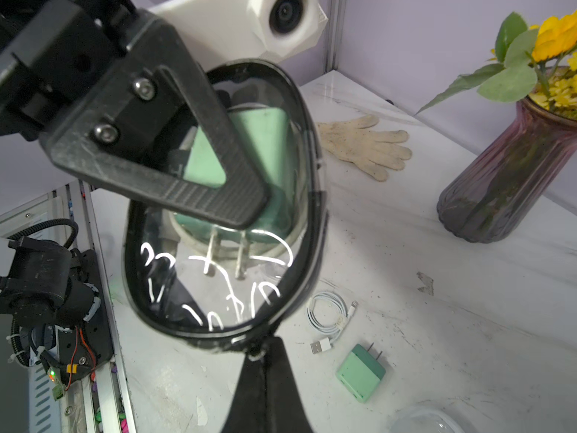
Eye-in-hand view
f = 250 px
- far object the point at (375, 141) vs the mint green plug adapter seen at (267, 146): the point at (375, 141)
- the point at (422, 311) depth: 38.0 centimetres
- distant one of the point at (292, 266), the point at (553, 388): the point at (553, 388)
- the point at (524, 343) depth (from camera): 35.8 centimetres
- depth reading for the point at (340, 356): 35.0 centimetres
- the point at (541, 375) distance from lens: 34.0 centimetres
- the mint green plug adapter seen at (267, 146) / the point at (375, 141) distance: 52.1 centimetres
